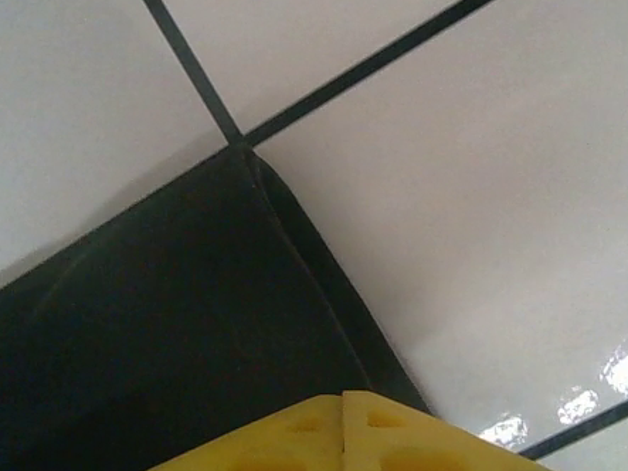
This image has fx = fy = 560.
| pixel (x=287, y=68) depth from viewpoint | 12.9 centimeters. |
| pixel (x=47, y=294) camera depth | 14.5 centimeters. |
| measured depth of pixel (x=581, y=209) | 12.5 centimeters. |
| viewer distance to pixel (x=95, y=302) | 14.4 centimeters. |
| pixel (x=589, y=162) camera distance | 12.3 centimeters. |
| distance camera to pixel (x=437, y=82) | 12.5 centimeters. |
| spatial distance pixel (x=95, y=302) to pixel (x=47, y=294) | 1.3 centimeters. |
